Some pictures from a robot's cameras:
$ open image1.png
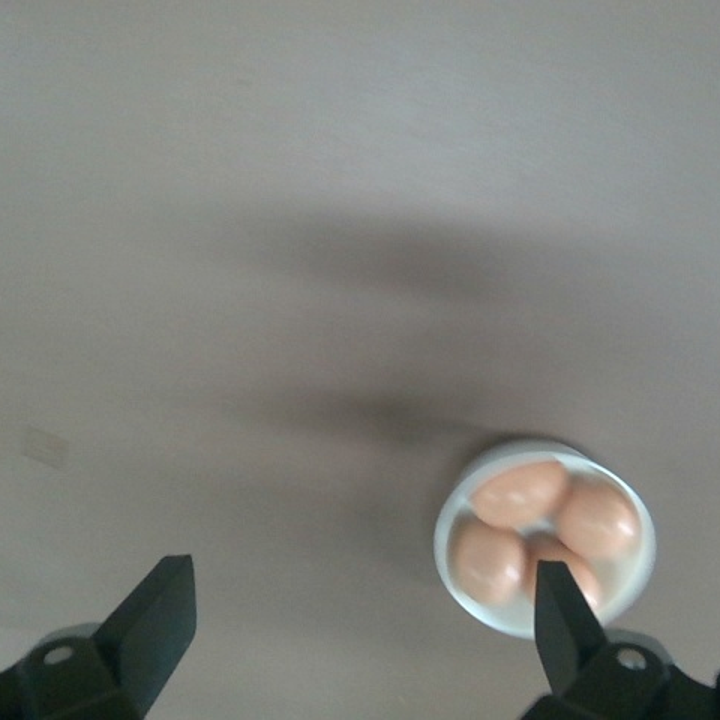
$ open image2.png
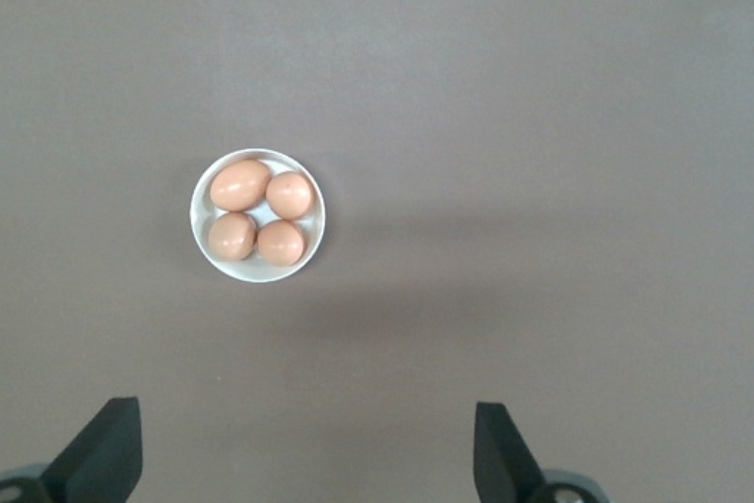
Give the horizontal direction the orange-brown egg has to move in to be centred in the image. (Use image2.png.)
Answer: right
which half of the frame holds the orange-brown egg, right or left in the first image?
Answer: right
